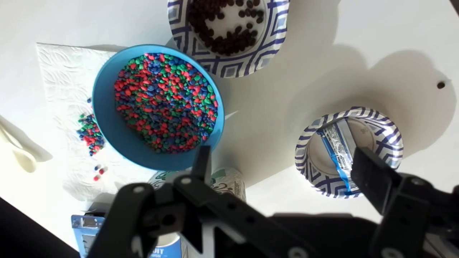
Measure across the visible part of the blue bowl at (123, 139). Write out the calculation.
True size ≈ 17.1 cm
Opposite edges: (108, 142), (206, 71)
Size in the image = sqrt((206 - 108)^2 + (142 - 71)^2) = 121 px
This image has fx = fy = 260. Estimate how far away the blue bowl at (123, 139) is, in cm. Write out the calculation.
Depth = focal length * true size / size in the image = 260 * 17.1 / 121 = 36.7 cm
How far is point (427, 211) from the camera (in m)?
0.089
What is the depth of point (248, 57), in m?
0.354
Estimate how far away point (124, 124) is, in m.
0.389
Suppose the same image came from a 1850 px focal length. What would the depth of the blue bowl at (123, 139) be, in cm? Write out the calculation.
Depth = focal length * true size / size in the image = 1850 * 17.1 / 121 = 261.4 cm
